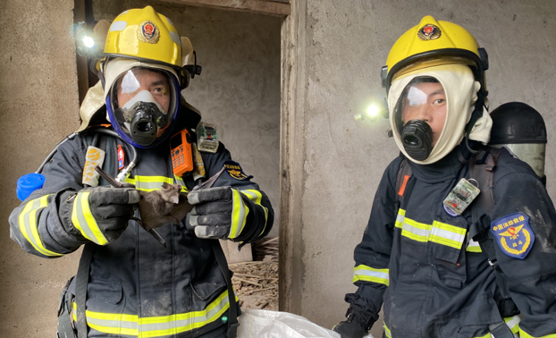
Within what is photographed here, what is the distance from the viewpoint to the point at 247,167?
7.19 m

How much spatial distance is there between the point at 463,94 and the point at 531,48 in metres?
2.31

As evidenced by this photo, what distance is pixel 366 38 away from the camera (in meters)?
3.06

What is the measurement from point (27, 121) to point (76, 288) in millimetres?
1312

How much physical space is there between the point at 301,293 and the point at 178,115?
6.31 feet

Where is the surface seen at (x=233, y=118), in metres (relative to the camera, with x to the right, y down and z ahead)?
(-0.79, -0.90, 7.06)

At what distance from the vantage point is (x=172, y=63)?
5.83 feet

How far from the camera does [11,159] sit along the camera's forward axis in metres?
2.39

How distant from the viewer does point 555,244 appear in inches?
57.9

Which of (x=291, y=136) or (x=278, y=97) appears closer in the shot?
(x=291, y=136)

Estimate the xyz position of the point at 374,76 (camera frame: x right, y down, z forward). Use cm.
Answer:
(76, -73, 310)

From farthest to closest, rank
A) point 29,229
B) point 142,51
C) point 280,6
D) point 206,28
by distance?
point 206,28 → point 280,6 → point 142,51 → point 29,229

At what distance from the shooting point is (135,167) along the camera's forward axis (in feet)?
5.67

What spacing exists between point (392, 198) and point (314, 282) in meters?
1.37

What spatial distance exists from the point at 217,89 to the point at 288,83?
411 centimetres

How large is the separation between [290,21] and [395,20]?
843mm

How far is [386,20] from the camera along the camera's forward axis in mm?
3074

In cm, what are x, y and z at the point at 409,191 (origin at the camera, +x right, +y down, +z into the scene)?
(64, 11, 189)

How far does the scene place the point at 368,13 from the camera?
9.99 ft

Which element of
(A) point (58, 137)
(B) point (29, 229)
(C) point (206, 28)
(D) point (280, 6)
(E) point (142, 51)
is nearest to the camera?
(B) point (29, 229)

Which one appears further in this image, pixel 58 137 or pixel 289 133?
pixel 289 133

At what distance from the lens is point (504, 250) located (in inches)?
58.4

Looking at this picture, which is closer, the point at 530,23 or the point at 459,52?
the point at 459,52
